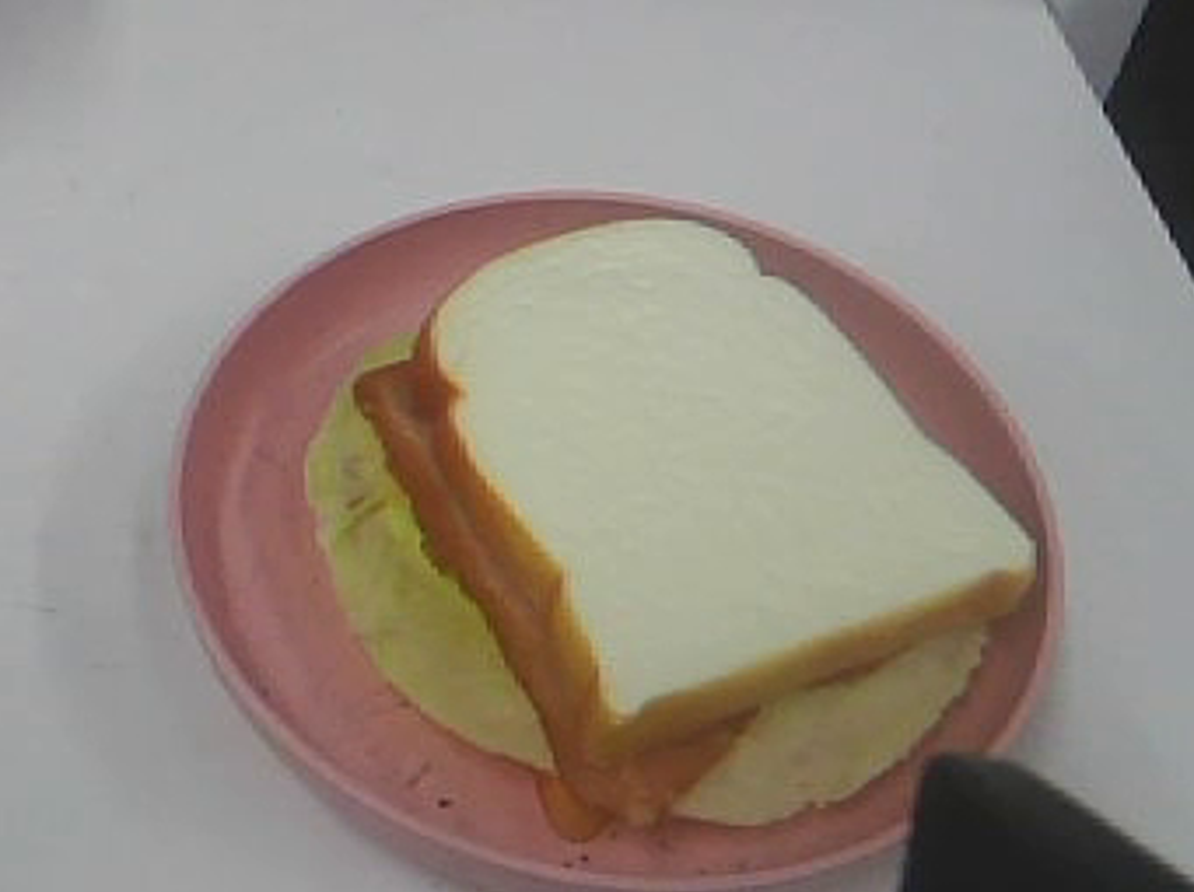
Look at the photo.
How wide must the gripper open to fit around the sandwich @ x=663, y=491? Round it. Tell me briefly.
The width of the sandwich @ x=663, y=491 is 15 centimetres.
